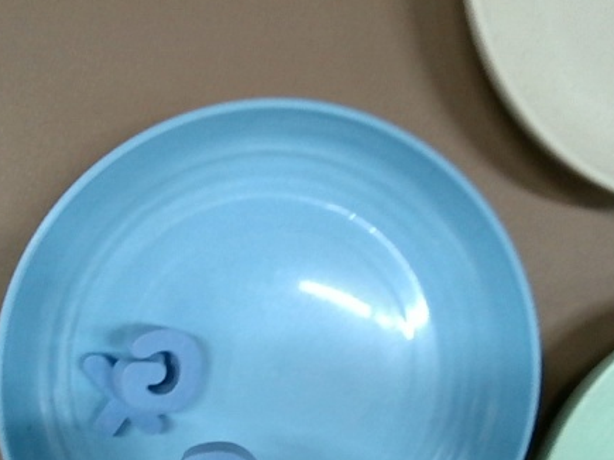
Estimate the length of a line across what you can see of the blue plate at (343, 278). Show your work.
True span ≈ 19.6 cm
Edges: (0, 322), (538, 339)
Span in pixels = √((538 - 0)² + (339 - 322)²) = 538 px
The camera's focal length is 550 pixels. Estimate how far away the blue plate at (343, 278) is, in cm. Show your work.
Depth = focal length × true span / span in pixels = 550 × 19.6 / 538 = 20.0 cm
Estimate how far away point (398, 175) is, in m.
0.208
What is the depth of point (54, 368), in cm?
20.0
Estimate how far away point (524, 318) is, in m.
0.212
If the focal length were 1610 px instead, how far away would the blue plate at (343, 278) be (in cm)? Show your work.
Depth = focal length × true span / span in pixels = 1610 × 19.6 / 538 = 58.7 cm
